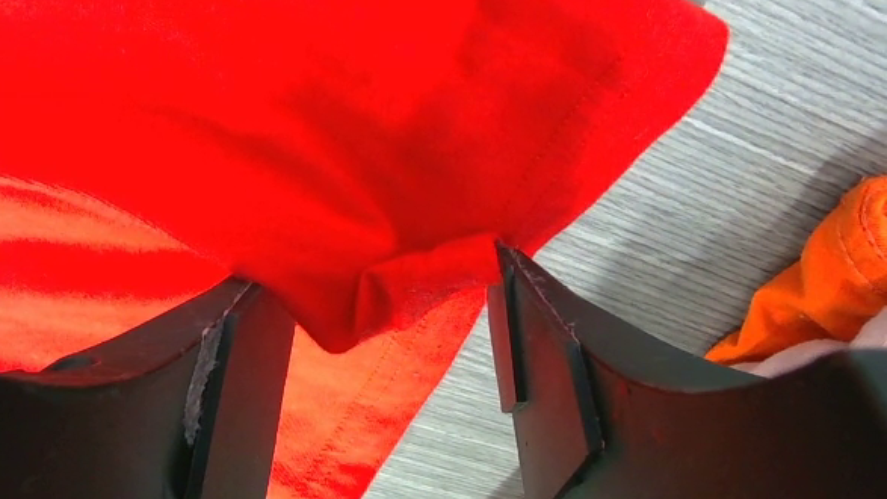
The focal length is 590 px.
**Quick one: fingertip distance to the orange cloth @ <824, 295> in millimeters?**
Around 105mm

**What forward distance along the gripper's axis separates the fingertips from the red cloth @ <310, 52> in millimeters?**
Around 25mm

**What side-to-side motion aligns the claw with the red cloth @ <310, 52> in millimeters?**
Left by 18mm

